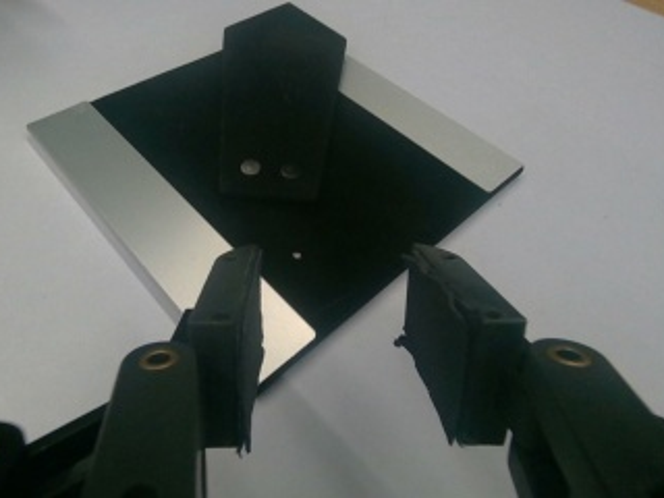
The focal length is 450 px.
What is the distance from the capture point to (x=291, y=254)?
17.1 cm

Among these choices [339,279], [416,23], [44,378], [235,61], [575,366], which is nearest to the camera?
[575,366]

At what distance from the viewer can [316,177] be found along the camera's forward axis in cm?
18.9

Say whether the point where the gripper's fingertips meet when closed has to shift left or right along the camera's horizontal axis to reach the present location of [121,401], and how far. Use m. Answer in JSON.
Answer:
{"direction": "left", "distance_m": 0.028}

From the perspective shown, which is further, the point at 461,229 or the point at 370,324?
the point at 461,229

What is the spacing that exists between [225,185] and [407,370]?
0.099 meters

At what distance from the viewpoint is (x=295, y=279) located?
0.164 metres

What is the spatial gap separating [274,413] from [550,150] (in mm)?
188

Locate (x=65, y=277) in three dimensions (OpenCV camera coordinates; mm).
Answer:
(-95, 10, 153)

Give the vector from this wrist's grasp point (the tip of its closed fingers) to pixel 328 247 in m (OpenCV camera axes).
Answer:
(-0.001, -0.007, 0.062)

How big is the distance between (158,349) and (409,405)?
0.324ft

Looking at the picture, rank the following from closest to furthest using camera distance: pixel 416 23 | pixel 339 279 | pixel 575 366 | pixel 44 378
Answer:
pixel 575 366 → pixel 44 378 → pixel 339 279 → pixel 416 23

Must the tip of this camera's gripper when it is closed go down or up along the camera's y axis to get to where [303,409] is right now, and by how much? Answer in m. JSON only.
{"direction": "down", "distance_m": 0.043}

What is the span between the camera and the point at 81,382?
5.23 inches

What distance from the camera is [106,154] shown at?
188 millimetres

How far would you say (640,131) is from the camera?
25.4 centimetres

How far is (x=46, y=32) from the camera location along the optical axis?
239 millimetres

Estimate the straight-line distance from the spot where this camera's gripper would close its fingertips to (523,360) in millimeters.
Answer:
52

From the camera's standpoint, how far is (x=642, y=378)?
0.164 m

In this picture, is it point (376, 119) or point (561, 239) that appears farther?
point (376, 119)

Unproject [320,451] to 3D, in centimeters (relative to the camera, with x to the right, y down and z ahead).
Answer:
(-0.4, 6.0, 13.3)

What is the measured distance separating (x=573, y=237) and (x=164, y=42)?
23.1 centimetres

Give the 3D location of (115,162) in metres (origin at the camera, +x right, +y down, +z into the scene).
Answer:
(-0.093, -0.037, 0.186)

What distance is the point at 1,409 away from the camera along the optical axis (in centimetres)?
12.4

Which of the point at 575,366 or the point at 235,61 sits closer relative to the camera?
the point at 575,366

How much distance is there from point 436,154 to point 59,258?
6.59 inches

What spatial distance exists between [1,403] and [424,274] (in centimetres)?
12.8
